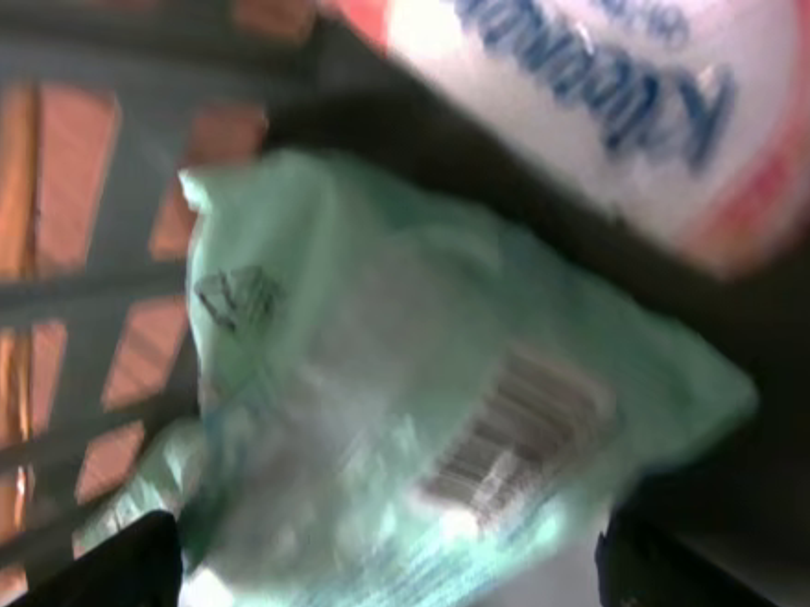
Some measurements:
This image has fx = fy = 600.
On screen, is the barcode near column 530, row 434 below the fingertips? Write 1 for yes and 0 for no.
0.

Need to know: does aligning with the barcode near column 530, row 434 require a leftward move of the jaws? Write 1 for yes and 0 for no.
0

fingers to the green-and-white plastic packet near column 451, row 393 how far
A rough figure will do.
About 3 centimeters straight-line.

